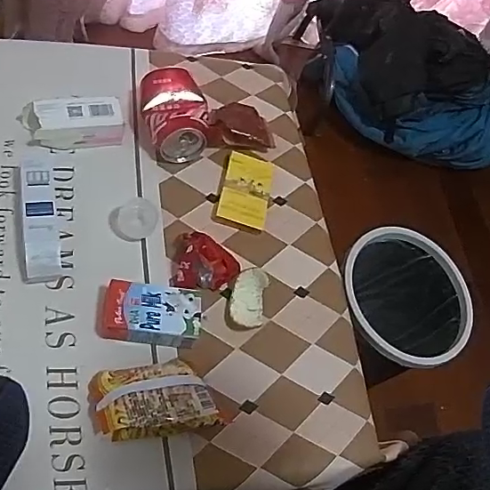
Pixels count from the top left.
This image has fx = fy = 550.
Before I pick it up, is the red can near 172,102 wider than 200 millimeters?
no
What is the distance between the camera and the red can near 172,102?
about 59.6 centimeters
